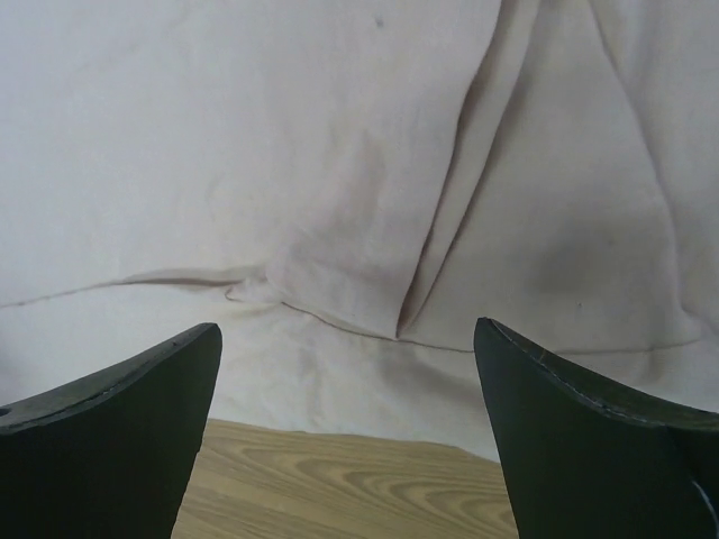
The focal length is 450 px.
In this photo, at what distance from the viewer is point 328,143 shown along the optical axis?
0.201 meters

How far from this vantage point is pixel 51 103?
29.1 centimetres

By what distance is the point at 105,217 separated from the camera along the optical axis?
301mm

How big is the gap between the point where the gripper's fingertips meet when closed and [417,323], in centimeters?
6.8

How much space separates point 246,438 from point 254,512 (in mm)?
69

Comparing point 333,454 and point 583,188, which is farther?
point 333,454

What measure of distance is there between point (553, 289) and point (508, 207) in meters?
0.037

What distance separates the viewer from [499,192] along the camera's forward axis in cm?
17.3

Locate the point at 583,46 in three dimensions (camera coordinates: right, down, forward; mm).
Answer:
(73, -75, 145)

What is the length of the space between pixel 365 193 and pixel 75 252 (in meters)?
0.256

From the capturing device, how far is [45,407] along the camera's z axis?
0.077 m

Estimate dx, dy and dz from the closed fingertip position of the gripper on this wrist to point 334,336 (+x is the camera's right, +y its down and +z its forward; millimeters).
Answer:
(-9, 14, 86)

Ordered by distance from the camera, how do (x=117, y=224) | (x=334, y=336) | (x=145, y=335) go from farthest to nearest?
(x=145, y=335), (x=117, y=224), (x=334, y=336)

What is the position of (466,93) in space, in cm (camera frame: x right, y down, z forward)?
(4.0, -6.8, 16.7)

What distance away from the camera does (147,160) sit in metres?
0.263

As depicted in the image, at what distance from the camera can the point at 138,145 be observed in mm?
262

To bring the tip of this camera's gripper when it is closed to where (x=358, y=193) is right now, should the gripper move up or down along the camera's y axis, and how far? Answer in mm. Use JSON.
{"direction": "up", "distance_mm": 55}

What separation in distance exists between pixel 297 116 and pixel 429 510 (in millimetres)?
217

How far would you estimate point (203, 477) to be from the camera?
0.344 metres

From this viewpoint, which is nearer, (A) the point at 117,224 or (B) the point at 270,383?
(B) the point at 270,383

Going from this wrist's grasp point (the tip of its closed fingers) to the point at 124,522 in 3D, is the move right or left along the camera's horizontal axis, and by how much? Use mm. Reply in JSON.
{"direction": "left", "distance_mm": 43}

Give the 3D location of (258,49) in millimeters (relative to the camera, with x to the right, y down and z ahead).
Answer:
(-48, -103, 204)

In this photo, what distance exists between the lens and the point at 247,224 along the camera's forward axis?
0.240 meters

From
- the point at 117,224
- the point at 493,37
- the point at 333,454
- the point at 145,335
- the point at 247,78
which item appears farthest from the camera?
the point at 145,335

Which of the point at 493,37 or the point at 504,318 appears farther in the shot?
the point at 504,318

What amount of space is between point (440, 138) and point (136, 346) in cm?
27.6

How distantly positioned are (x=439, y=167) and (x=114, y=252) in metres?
0.243
